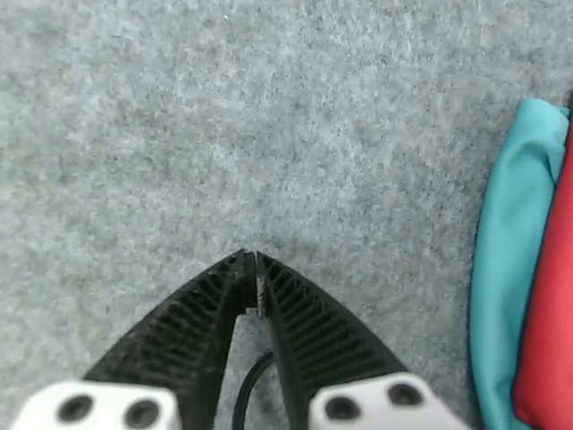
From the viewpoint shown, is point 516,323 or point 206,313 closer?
point 206,313

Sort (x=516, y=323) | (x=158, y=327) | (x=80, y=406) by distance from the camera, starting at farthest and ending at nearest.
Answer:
(x=516, y=323), (x=158, y=327), (x=80, y=406)

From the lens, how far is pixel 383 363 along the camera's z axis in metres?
0.089

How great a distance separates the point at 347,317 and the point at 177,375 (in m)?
0.042

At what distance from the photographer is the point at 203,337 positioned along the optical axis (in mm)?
98

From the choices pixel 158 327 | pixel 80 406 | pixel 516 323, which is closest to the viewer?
pixel 80 406

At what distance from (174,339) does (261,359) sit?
0.258 ft

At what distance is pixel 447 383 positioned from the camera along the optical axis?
17.6cm

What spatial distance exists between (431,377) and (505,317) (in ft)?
0.130

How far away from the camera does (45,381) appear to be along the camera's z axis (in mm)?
152

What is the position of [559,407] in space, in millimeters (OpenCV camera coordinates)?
(102, 73, 148)

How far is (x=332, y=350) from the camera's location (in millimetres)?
94

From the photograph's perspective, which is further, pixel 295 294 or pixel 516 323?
pixel 516 323

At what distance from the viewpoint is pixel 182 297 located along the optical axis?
0.110 meters

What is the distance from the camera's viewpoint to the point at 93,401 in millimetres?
73

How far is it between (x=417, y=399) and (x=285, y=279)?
54mm

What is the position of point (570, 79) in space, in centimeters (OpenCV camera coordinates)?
(13.2, -5.9, 18.5)

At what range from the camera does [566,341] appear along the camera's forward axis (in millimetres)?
150

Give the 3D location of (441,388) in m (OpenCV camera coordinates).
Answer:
(0.069, 0.077, 0.175)

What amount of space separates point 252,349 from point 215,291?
0.208ft

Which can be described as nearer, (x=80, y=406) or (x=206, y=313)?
(x=80, y=406)

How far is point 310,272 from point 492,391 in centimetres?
8.8

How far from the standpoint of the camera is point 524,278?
16.8 cm
